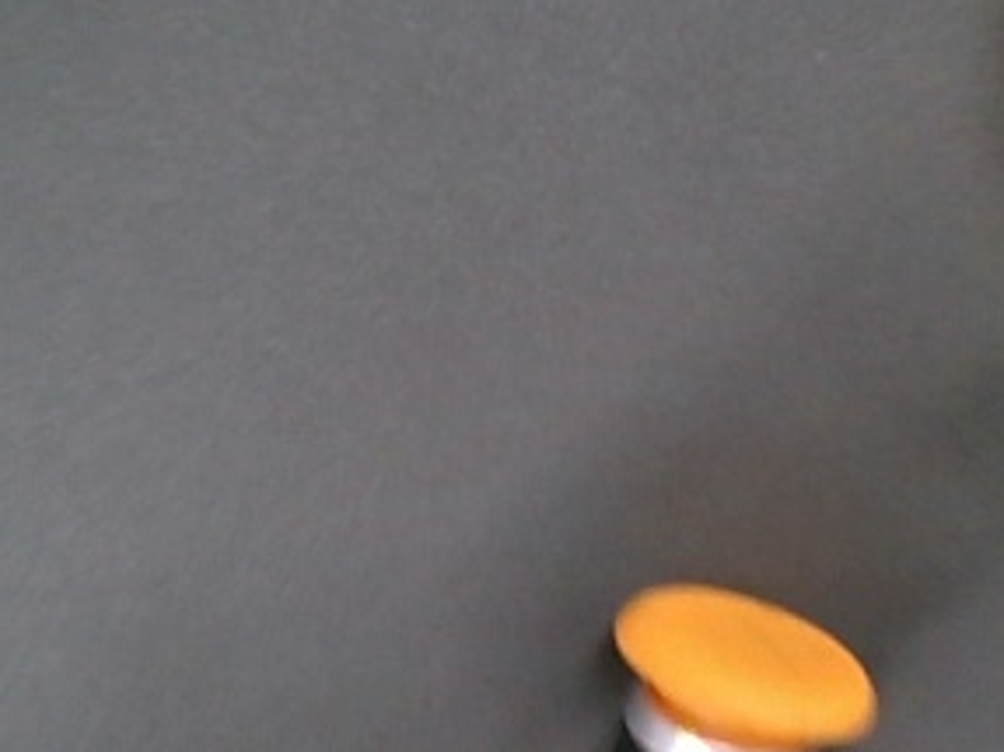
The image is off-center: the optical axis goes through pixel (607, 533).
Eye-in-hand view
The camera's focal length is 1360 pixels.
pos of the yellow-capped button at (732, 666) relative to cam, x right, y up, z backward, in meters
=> (0.018, -0.019, -0.194)
